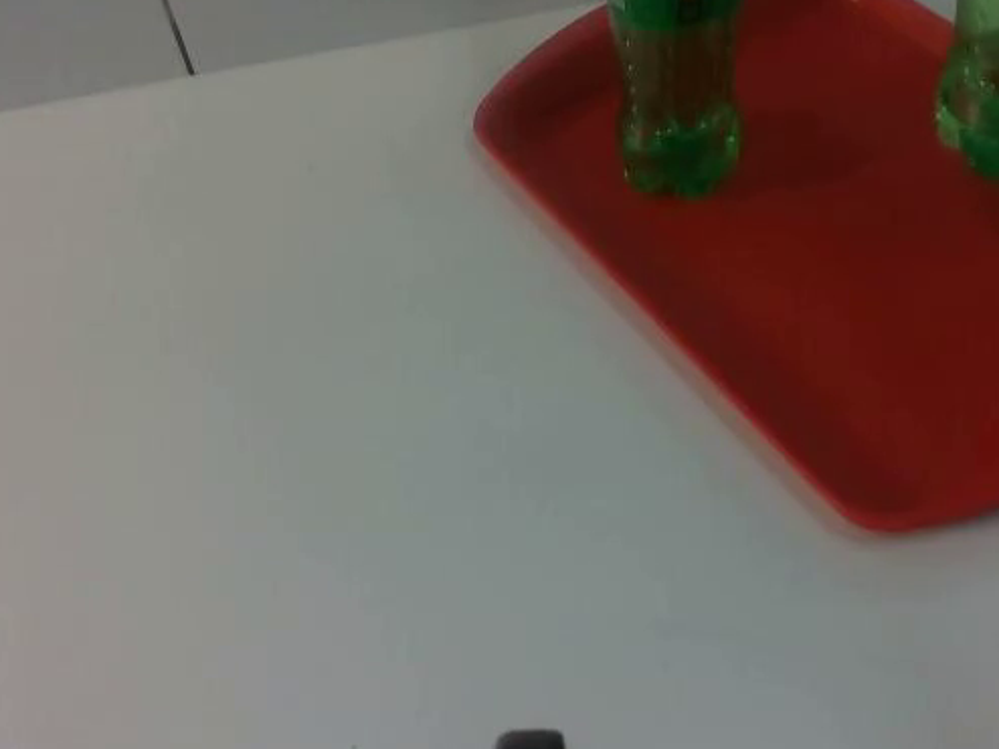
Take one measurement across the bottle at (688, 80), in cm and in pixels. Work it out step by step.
True span: about 5.1 cm
Edges: (623, 80), (733, 80)
Span in pixels = 733 - 623 = 110 px
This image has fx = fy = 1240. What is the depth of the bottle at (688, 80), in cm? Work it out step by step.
Depth = focal length * true span / span in pixels = 1240 * 5.1 / 110 = 57.5 cm
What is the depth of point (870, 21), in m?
0.702
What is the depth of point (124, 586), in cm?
48.9
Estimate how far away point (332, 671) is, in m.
0.459
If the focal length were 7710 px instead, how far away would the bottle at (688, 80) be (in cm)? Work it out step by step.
Depth = focal length * true span / span in pixels = 7710 * 5.1 / 110 = 357.5 cm
